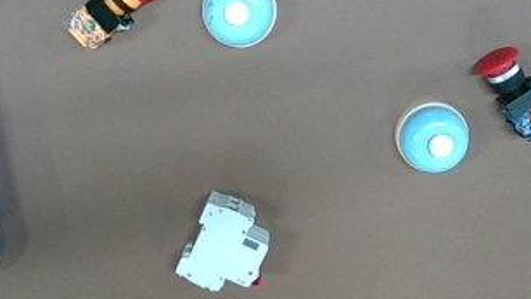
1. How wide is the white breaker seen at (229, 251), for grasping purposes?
Something like 6.1 cm.
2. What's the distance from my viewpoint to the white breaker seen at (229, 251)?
Somewhere near 59.2 cm.
